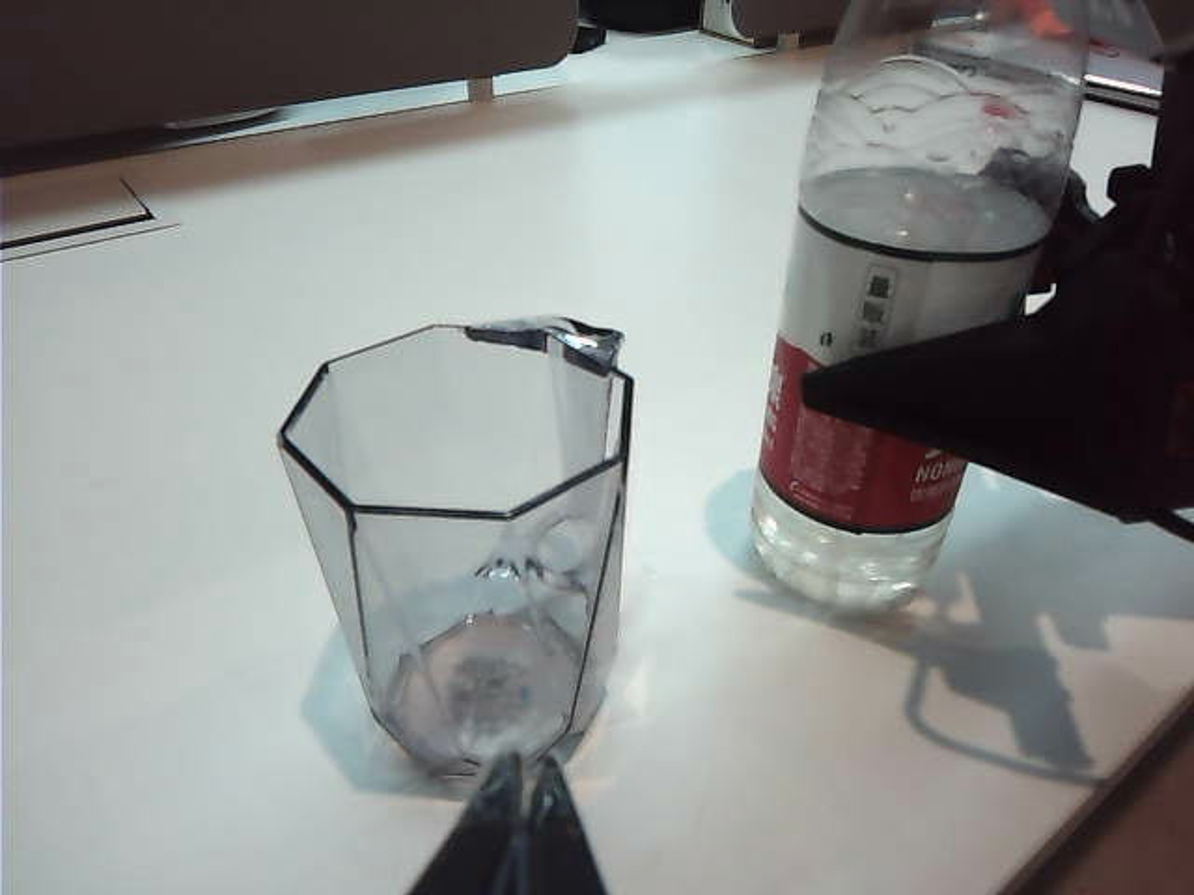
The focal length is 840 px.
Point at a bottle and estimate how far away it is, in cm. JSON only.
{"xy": [943, 125], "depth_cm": 19.6}
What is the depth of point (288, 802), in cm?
23.1
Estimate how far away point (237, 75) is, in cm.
66.3
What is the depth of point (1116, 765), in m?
0.245
